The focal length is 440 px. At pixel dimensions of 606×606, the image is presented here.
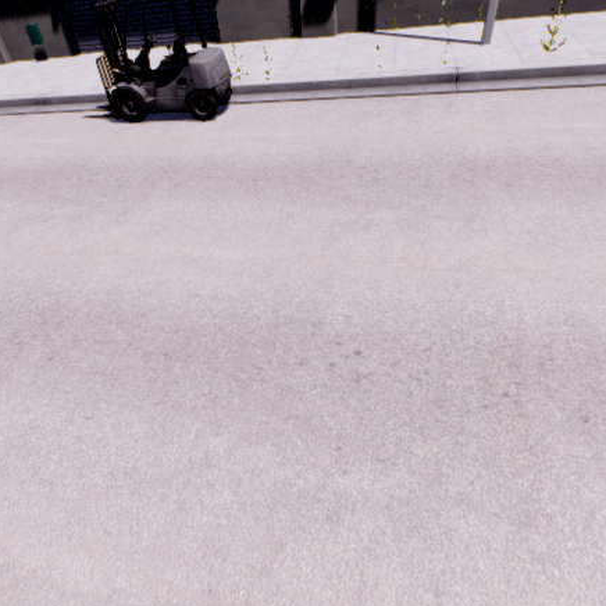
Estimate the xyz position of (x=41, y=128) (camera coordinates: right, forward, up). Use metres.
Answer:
(-6.20, 9.93, 4.12)

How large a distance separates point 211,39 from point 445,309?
1250cm

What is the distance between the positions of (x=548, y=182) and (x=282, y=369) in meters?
4.73

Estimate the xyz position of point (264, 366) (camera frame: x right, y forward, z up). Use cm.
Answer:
(-39, 434, -62)

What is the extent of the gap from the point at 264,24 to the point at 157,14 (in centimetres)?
338

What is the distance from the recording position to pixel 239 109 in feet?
31.7

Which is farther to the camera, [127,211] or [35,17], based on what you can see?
[35,17]

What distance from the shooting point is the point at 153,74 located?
9591mm

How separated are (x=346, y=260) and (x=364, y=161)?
8.59 feet

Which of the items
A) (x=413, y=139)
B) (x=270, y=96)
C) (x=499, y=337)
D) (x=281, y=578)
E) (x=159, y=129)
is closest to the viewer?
(x=281, y=578)

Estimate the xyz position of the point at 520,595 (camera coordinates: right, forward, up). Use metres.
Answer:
(1.33, 2.91, -1.81)

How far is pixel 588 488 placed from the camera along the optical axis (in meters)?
3.38

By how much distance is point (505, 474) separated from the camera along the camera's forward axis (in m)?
3.47

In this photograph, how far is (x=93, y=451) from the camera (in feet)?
12.3

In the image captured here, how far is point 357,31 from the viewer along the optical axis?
12.4 metres

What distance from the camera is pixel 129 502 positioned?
3.41 meters

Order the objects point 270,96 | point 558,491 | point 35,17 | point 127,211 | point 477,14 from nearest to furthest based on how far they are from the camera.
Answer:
point 558,491 < point 127,211 < point 270,96 < point 477,14 < point 35,17

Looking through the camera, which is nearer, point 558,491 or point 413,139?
point 558,491

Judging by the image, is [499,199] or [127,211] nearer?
[499,199]

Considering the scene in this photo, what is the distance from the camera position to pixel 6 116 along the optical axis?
1087 cm

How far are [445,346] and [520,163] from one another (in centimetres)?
398

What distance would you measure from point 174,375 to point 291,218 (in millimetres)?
2934

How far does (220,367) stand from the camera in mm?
4355
